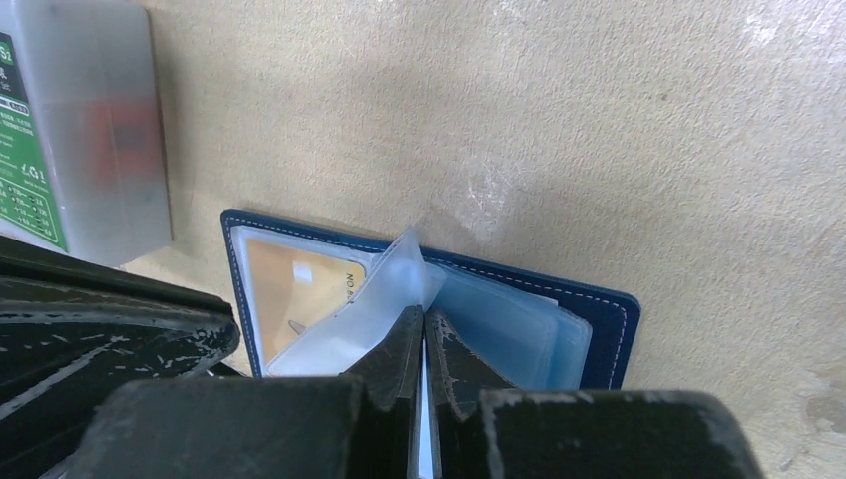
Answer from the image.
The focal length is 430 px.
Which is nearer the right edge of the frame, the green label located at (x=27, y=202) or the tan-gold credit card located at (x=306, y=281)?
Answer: The tan-gold credit card
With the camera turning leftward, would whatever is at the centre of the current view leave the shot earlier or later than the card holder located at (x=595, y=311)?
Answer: Later
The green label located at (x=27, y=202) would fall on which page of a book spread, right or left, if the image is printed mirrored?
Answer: Right
